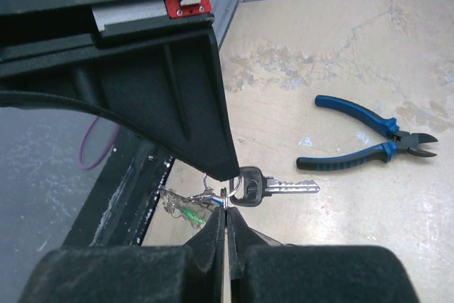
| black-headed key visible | True. |
